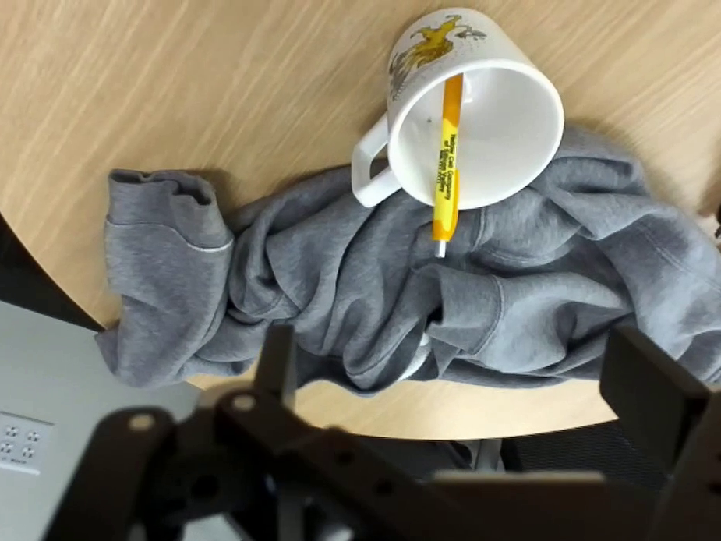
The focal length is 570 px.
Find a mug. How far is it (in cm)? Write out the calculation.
Pixel: (510, 129)
Edge pixels: (367, 207), (521, 53)
Span in the image = √((521 − 367)² + (207 − 53)²) = 218 px
Actual span ≈ 11.6 cm
Distance = focal length × actual span / span in the image = 570 × 11.6 / 218 = 30.3 cm
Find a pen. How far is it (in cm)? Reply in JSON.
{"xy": [447, 164], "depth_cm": 31.3}
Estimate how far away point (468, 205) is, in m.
0.344
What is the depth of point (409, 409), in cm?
68.8
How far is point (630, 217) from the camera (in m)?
0.401
